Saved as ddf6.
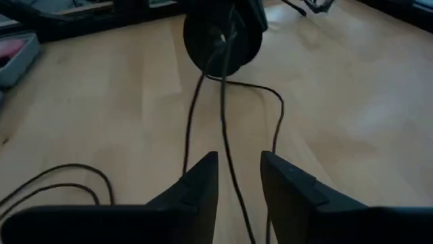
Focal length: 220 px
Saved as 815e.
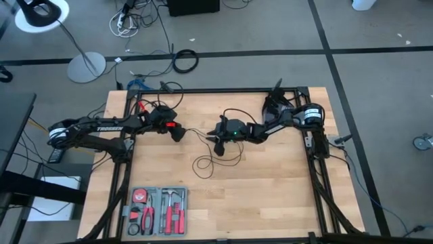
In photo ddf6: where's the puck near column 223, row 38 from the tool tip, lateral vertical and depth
Should be 0.006 m left, 0.057 m up and 0.100 m forward.
